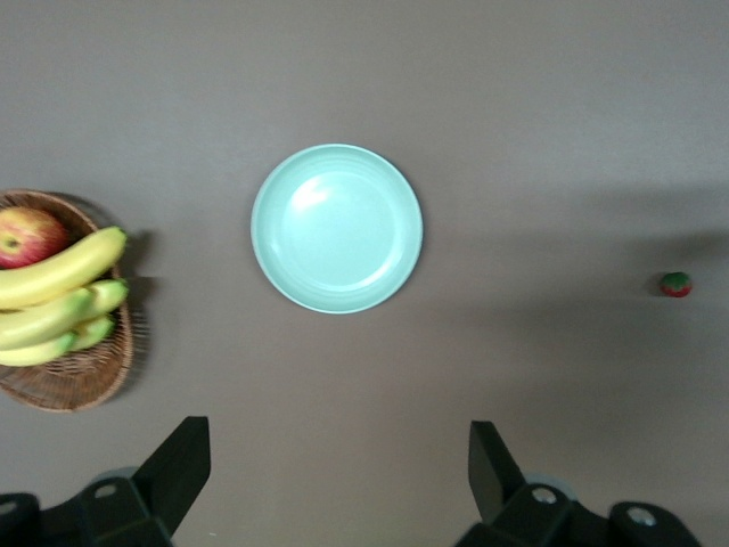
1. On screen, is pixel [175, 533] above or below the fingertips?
below
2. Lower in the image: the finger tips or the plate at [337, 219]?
the finger tips
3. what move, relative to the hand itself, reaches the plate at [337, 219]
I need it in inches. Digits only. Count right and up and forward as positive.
-1.1, +4.0, +14.9
